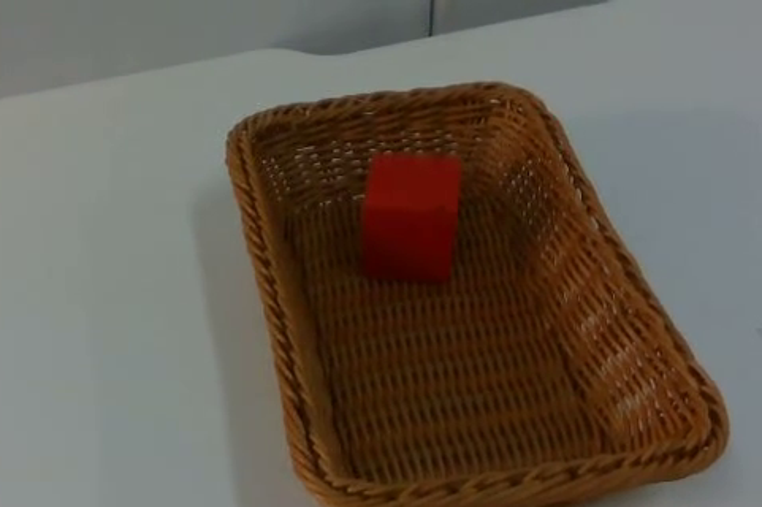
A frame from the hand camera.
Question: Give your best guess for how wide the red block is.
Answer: 4.9 centimeters.

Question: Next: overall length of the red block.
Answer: 6.9 centimeters.

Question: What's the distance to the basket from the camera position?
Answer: 49.8 centimeters.

